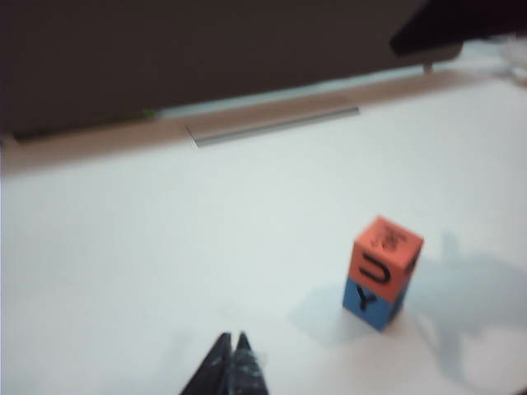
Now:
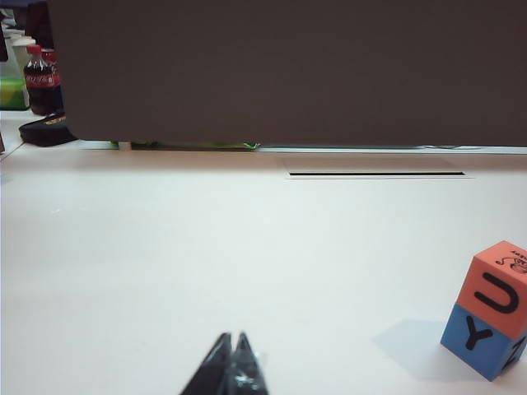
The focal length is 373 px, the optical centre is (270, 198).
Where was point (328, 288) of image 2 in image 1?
[245, 273]
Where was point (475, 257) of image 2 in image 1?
[355, 240]
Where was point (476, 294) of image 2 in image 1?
[360, 270]
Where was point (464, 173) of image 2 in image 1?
[358, 108]
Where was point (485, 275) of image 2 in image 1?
[364, 255]
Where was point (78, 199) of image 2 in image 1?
out of view
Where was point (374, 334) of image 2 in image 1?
[287, 311]
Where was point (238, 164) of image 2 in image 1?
[139, 141]
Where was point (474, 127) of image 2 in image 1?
[366, 59]
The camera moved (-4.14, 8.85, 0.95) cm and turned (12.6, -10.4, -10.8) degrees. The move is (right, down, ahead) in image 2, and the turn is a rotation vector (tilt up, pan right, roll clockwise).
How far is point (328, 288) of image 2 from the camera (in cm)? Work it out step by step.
Match in image 1: (245, 273)
Lens distortion: small
Without the rotation = (245, 273) rotated by (-12.6, 10.4, 10.8) degrees = (291, 364)
Shift in y = 364 − 288 = 76 px
Pixels from centre = 364 − 198 = 166 px
Depth = (focal length × move down − pixels from centre × move ahead) ÷ shift = (373 × 8.85 − 166 × 0.95) ÷ 76 = (3301.05 − 157.7) ÷ 76 = 3143.35 ÷ 76 = 41.4 cm
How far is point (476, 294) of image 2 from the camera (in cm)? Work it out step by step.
Match in image 1: (360, 270)
Lens distortion: small
Without the rotation = (360, 270) rotated by (-12.6, 10.4, 10.8) degrees = (420, 393)
Shift in y = 393 − 294 = 99 px
Pixels from centre = 393 − 198 = 195 px
Depth = (focal length × move down − pixels from centre × move ahead) ÷ shift = (373 × 8.85 − 195 × 0.95) ÷ 99 = (3301.05 − 185.25) ÷ 99 = 3115.8 ÷ 99 = 31.5 cm
